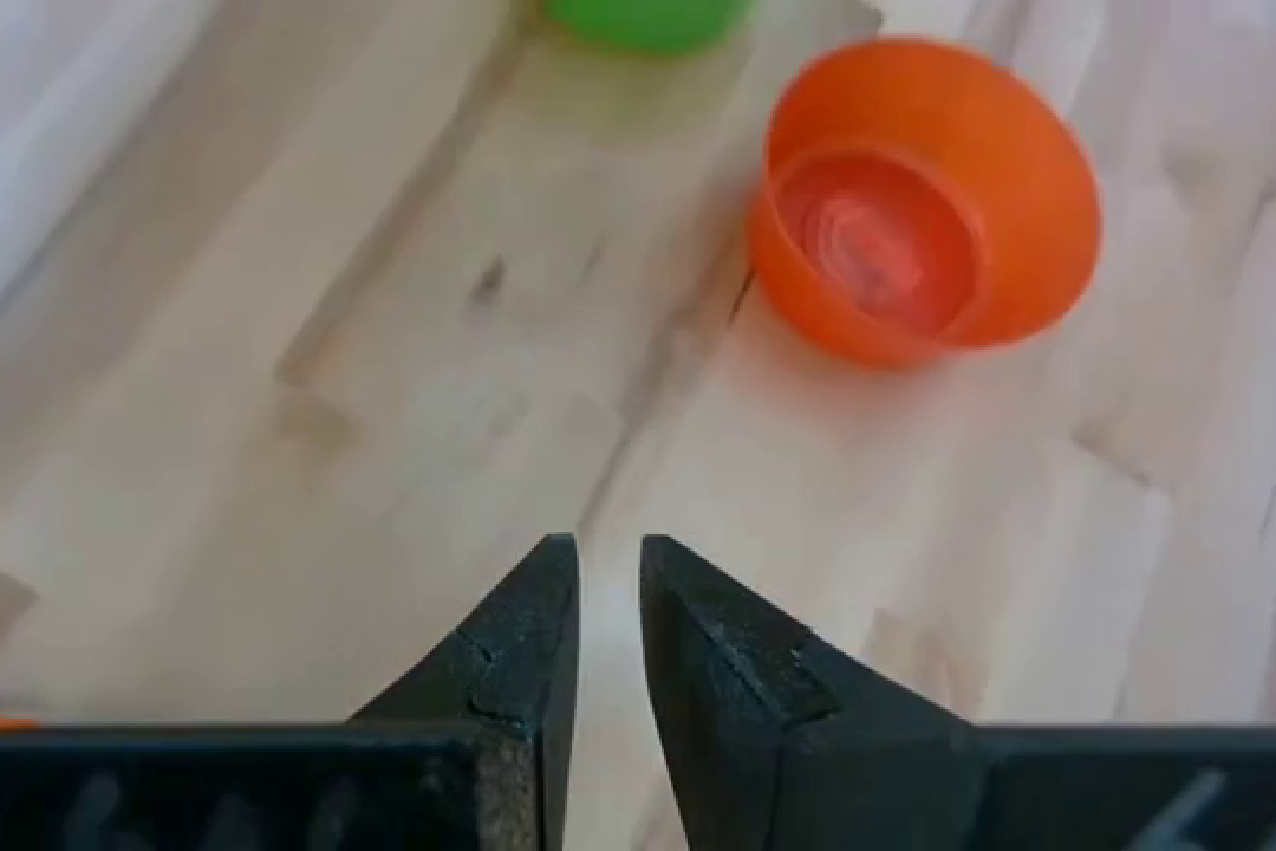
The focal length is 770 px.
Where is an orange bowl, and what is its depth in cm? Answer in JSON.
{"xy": [925, 216], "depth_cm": 29.9}
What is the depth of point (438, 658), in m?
0.069
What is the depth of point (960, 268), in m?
0.294
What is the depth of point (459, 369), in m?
0.267
